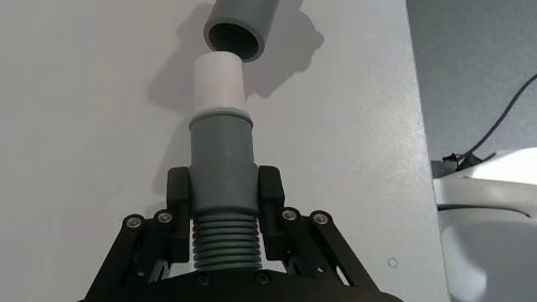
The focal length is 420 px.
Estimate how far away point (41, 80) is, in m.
0.295
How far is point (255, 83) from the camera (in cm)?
26.3
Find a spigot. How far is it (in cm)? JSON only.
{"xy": [217, 84], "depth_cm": 16.0}
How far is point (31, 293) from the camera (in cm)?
22.0
